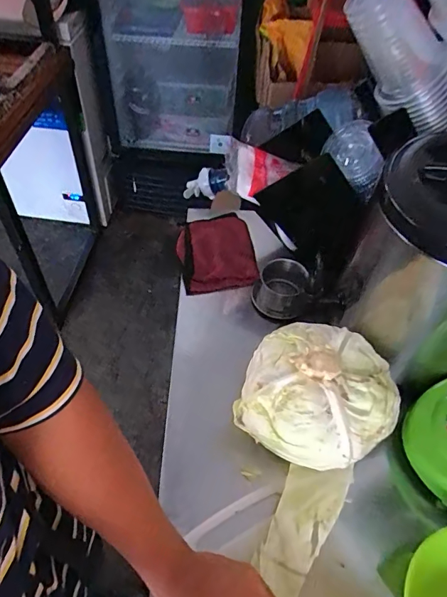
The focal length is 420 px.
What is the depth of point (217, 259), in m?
0.731
